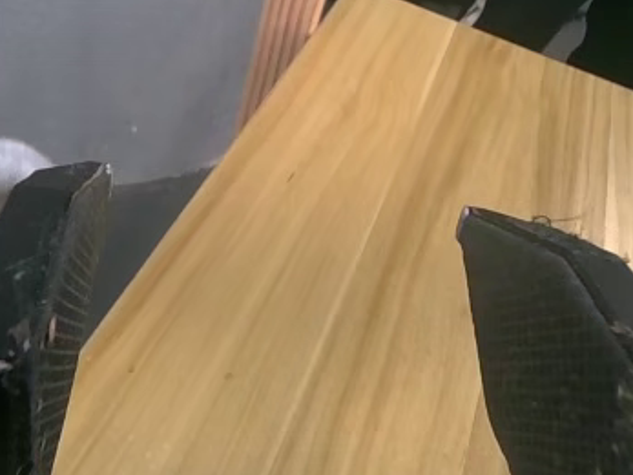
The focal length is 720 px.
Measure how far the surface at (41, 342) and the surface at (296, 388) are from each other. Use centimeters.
27.9 cm.

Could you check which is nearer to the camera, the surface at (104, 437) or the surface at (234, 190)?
The surface at (104, 437).

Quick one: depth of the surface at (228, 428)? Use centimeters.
31.5 cm.

